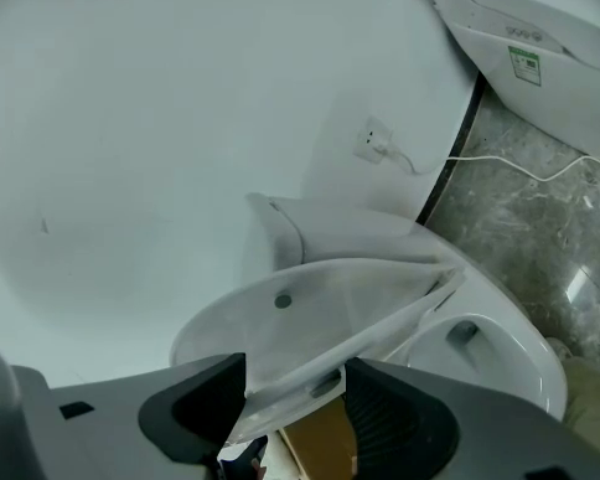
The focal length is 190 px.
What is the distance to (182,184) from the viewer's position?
25.6cm

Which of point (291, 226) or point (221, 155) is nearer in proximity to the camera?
point (291, 226)

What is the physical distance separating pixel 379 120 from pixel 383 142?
0.048 meters

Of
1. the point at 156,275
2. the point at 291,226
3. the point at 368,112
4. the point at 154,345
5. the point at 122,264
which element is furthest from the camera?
the point at 154,345

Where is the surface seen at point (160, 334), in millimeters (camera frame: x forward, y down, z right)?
(365, 228, -354)

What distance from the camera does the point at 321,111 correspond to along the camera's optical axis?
0.967 feet

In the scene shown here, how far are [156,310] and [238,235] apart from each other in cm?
25.8

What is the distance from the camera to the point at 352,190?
1.372ft

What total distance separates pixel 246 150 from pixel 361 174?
0.829ft

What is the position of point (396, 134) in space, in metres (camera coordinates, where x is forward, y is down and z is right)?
(0.385, -0.246, 0.218)

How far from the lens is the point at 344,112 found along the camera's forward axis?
31.1 centimetres

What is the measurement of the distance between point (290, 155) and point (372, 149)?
19.1cm

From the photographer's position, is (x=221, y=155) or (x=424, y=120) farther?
(x=424, y=120)

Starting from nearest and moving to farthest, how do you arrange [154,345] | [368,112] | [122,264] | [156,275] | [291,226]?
[291,226] → [122,264] → [156,275] → [368,112] → [154,345]

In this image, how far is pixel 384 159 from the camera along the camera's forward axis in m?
0.411

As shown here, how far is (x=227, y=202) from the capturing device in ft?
1.001

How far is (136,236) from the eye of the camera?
25.1 centimetres

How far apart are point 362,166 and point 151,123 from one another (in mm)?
386

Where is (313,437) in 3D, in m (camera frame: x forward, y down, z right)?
(0.303, 0.467, 0.036)

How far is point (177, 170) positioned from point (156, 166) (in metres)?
0.031

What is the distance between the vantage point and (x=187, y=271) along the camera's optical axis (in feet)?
1.078

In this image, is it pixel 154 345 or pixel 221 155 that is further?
pixel 154 345

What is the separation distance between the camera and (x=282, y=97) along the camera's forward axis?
10.11 inches
